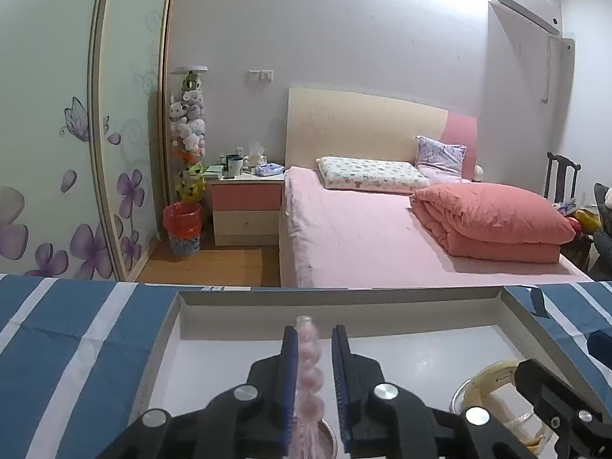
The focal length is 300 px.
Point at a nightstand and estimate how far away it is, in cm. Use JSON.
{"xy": [246, 202], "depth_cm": 178.2}
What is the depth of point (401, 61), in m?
1.741
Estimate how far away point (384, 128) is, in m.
1.910
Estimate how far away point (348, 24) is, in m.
1.583
